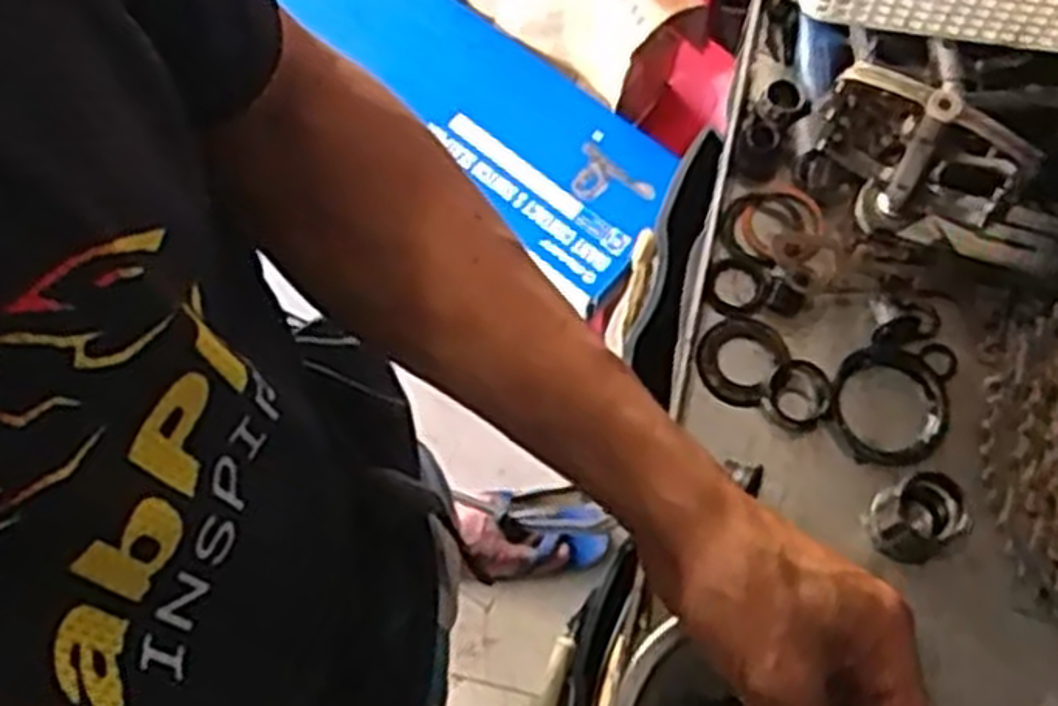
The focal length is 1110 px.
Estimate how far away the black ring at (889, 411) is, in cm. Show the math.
Opposite edges: (900, 346), (900, 470)
True size ≈ 6.4 cm
Apparent size = 470 − 346 = 124 px
Distance from the camera = focal length × true size ÷ apparent size = 1110 × 6.4 ÷ 124 = 57.3 cm
